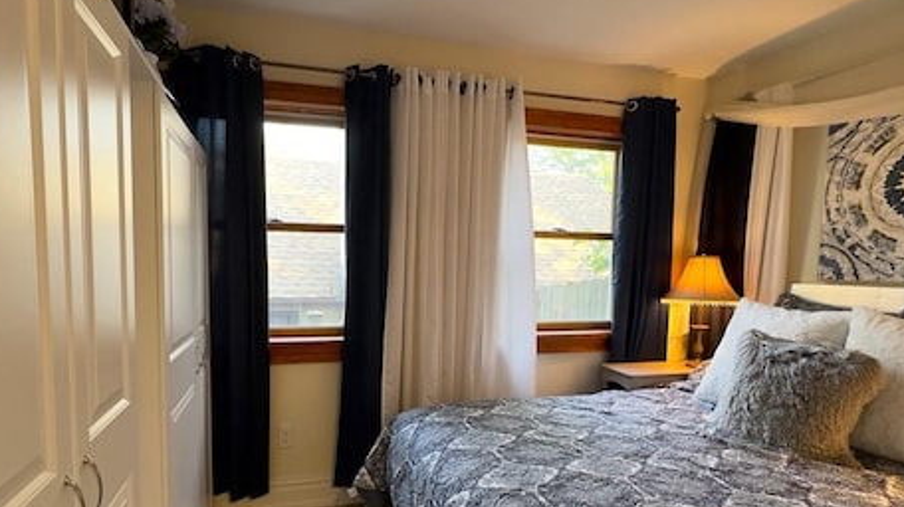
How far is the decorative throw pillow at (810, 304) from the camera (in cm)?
240.2
